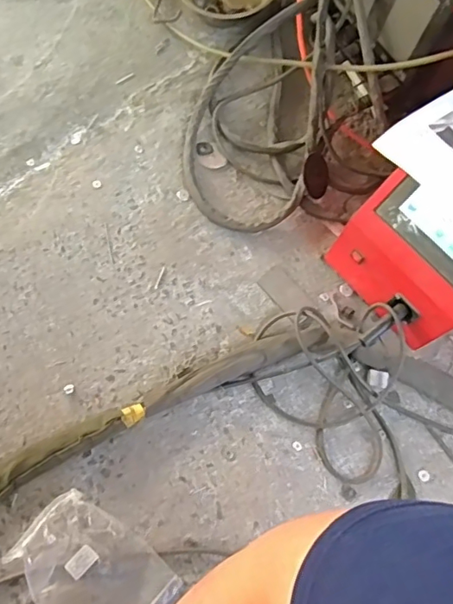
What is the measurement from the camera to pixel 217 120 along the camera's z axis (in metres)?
1.163

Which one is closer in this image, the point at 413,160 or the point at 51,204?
the point at 413,160

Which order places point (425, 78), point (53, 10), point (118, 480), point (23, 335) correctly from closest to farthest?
point (118, 480), point (23, 335), point (425, 78), point (53, 10)

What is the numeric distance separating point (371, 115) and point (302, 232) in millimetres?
371

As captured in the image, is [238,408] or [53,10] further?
[53,10]

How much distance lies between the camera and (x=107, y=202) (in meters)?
1.077

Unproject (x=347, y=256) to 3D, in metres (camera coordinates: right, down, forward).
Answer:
(0.224, -0.086, 0.977)

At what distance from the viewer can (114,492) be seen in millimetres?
850

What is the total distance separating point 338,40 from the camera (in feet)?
3.843

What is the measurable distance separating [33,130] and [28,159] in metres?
0.076

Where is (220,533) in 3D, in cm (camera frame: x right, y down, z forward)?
(-1.3, 38.2, 84.0)

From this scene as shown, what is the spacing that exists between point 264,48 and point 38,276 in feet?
2.702

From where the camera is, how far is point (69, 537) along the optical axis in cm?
79.2

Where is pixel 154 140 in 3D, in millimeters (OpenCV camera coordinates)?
(-168, -372, 1155)

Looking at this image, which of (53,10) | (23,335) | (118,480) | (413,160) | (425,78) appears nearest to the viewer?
(413,160)

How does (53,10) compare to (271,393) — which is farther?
(53,10)

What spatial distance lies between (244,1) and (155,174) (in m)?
0.579

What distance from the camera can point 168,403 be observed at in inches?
35.31

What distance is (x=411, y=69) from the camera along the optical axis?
3.438 ft

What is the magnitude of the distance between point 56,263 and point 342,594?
88.8 centimetres

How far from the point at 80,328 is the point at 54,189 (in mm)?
336

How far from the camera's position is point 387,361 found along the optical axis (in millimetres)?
972

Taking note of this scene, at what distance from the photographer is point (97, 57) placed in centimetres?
124.2
